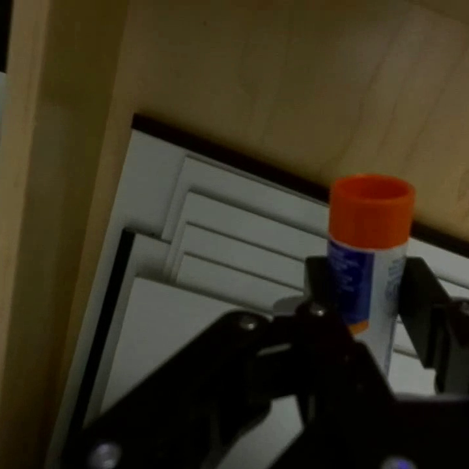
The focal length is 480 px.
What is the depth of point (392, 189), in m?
0.160
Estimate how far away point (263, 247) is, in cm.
27.0
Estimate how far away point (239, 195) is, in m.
0.263
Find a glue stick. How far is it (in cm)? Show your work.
Position in the image: (372, 215)
Endpoints: (330, 270), (401, 277)
Apparent size = √((401 − 330)² + (277 − 270)²) = 71 px
Actual size ≈ 2.4 cm
Depth = focal length × actual size ÷ apparent size = 480 × 2.4 ÷ 71 = 16.2 cm
